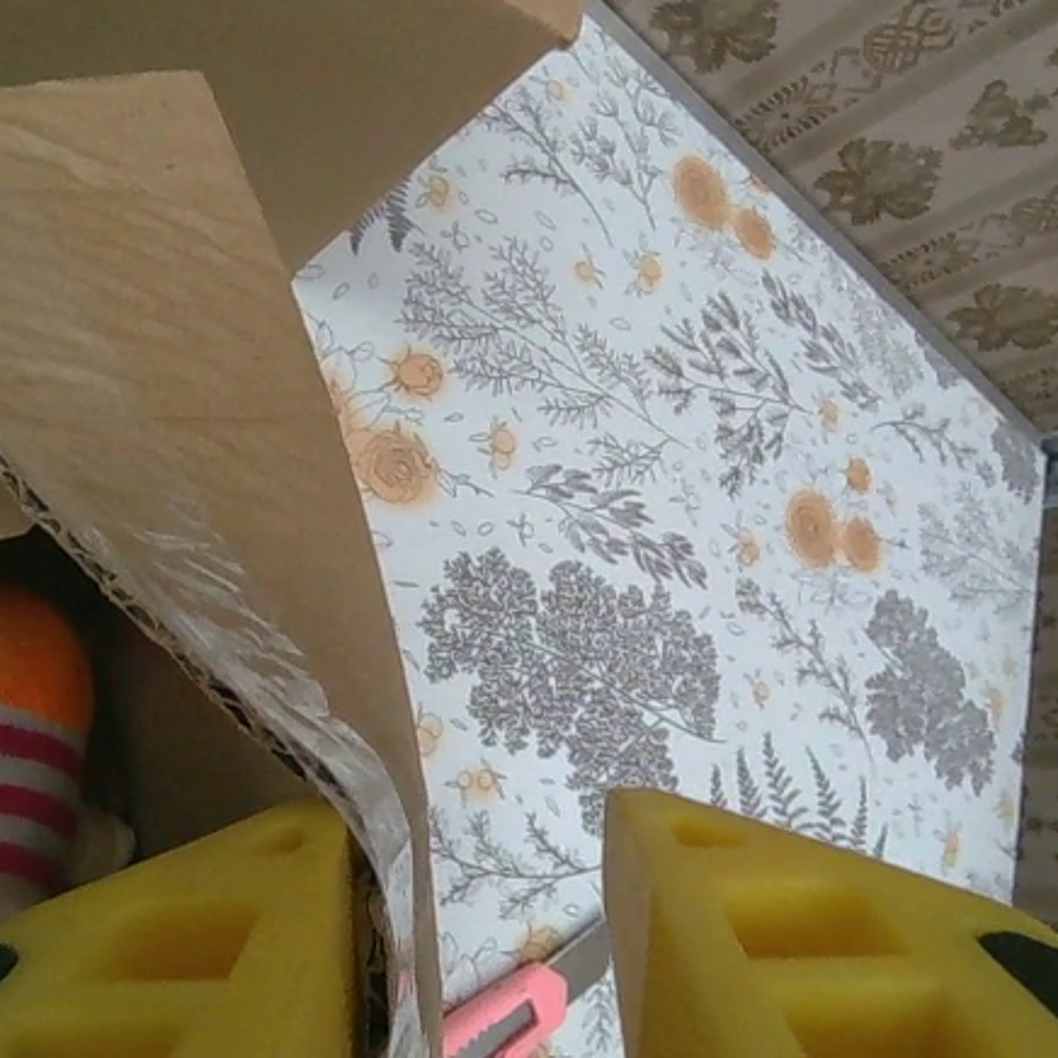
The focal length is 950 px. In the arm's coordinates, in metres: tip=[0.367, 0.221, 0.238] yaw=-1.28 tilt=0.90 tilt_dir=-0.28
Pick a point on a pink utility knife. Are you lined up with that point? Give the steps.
Pink utility knife: at (518, 1010)
Going straight down, the gripper lands at: (59, 783)
Gap right in the image ~ 0.160 m
Gap up in the image ~ -0.081 m
Image right, in the arm's axes = (cos(yaw), sin(yaw)) = (cos(-1.28), sin(-1.28)) = (0.287, -0.958)
Image up, in the arm's axes = (-sin(yaw), cos(yaw)) = (0.958, 0.287)
Move = gap right * image right + gap up * image up = 0.160 * (0.287, -0.958) + (-0.081) * (0.958, 0.287) = (-0.032, -0.177) m
Target = tip + move = (0.367, 0.221) + (-0.032, -0.177) = (0.335, 0.044) m
Distance to move = sqrt((-0.032)**2 + (-0.177)**2) = 0.180 m
Lined up (within 0.02 m)? 0.180 >= 0.02, so no
